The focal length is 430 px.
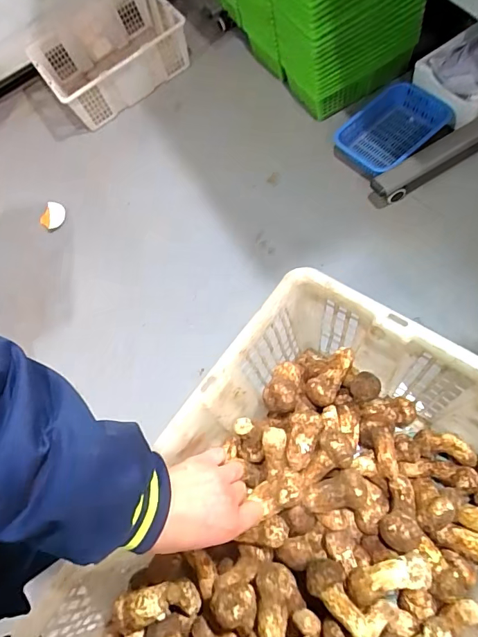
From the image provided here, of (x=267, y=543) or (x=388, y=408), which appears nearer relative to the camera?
(x=267, y=543)

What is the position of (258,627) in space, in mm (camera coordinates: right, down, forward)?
(18, 297, 412)

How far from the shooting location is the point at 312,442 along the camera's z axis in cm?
45.2

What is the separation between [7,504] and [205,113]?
141.0 cm

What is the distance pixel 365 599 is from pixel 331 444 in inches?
5.57

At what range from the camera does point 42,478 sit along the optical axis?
28.1 centimetres

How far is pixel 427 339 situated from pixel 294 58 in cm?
107.8

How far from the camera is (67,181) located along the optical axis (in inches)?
57.59

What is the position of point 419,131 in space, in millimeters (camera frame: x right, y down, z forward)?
(486, -502, 1153)

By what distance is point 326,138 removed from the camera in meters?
1.20

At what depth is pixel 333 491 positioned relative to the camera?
429 millimetres

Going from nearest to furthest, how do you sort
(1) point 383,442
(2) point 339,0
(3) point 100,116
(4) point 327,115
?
(1) point 383,442, (2) point 339,0, (4) point 327,115, (3) point 100,116

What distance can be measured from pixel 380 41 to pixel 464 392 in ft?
3.47

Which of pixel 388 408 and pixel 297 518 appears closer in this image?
pixel 297 518

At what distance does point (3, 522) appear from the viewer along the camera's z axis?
0.922 ft

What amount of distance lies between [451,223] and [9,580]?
1.11 metres

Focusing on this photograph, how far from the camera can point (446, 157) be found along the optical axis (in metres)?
1.06

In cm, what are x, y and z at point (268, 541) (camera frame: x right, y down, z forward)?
(2.9, 22.1, 42.4)

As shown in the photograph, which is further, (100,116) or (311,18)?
(100,116)

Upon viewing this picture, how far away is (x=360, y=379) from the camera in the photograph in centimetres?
46.4

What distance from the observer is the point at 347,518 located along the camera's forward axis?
45.8 cm

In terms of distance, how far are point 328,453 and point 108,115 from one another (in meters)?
1.45

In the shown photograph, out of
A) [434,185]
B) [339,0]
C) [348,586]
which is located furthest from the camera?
[434,185]
